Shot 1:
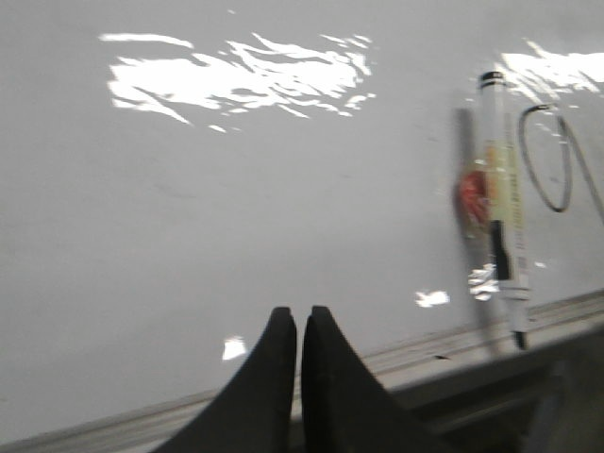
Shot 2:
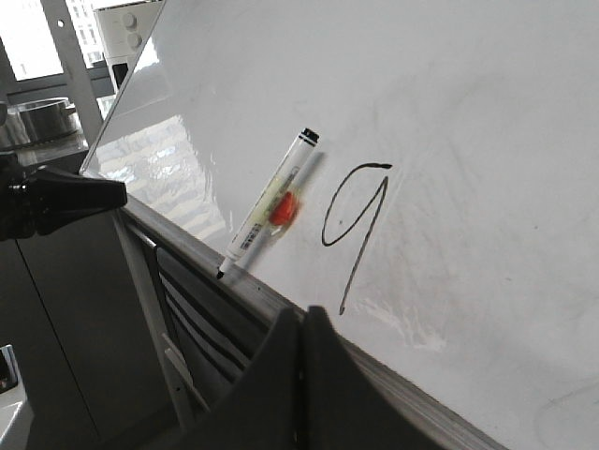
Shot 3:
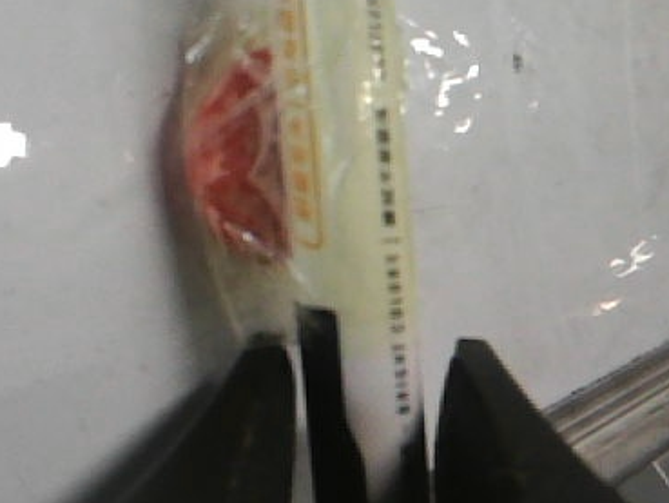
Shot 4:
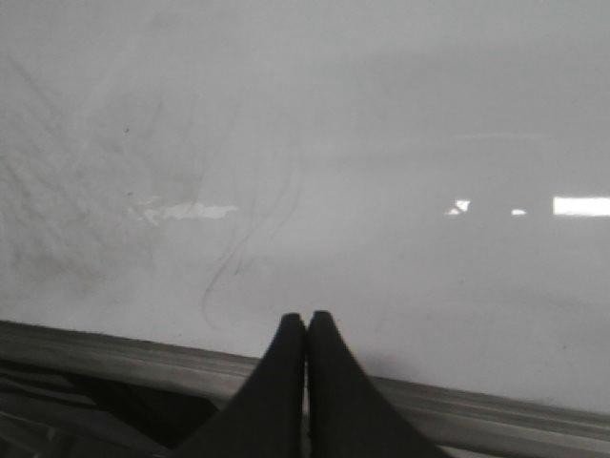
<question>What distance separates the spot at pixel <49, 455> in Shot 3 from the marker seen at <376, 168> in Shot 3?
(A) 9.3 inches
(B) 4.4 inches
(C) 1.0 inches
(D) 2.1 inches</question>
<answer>D</answer>
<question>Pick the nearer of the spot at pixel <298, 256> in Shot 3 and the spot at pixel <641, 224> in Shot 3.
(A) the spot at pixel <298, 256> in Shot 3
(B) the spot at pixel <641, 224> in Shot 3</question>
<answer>A</answer>
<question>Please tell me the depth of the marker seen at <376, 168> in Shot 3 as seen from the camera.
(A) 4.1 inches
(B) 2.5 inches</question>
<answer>A</answer>
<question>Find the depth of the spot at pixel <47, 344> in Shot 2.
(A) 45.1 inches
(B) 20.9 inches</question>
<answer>A</answer>
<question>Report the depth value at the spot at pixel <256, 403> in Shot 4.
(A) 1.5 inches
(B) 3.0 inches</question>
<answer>B</answer>
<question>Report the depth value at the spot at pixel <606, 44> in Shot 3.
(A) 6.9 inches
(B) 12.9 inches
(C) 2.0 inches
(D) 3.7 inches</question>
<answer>A</answer>
